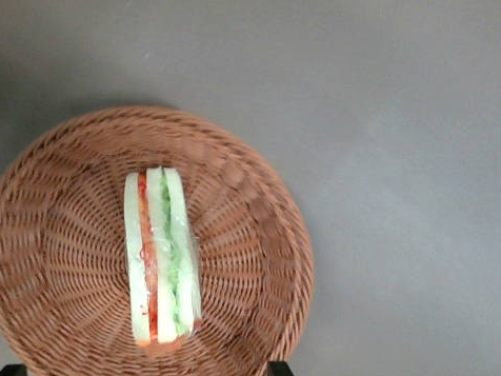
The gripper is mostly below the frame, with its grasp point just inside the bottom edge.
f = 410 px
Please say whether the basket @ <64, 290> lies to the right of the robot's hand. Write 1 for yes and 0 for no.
0
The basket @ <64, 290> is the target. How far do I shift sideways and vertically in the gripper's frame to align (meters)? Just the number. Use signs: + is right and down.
[-0.124, 0.046]
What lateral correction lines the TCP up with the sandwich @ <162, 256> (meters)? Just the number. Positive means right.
-0.019
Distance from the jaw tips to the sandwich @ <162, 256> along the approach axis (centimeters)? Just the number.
16.3
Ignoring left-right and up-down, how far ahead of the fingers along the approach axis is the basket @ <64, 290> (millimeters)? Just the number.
239
